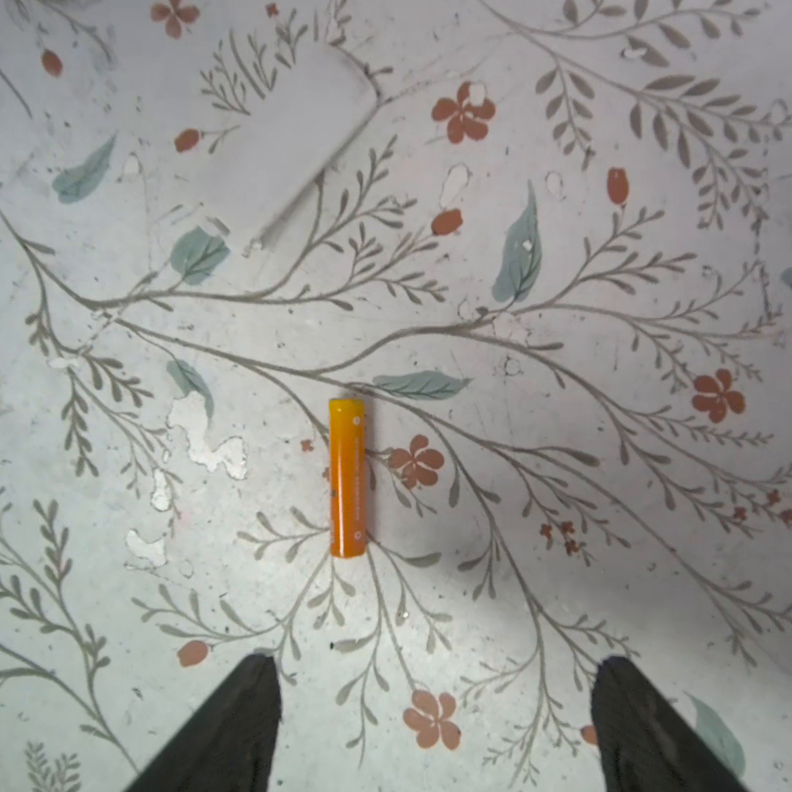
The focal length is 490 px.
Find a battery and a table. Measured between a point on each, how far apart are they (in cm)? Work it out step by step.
Battery: pixel (347, 478), depth ~ 14.0 cm
Table: pixel (726, 210), depth ~ 13.7 cm
Gap across the image ~ 12.8 cm
Depth gap = 14.0 - 13.7 = 0.3 cm
Distance = sqrt(gap across the image**2 + depth gap**2) = sqrt(12.8**2 + 0.3**2) = 12.8 cm
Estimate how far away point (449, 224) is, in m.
0.143
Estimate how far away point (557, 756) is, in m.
0.146
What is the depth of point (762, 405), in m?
0.138
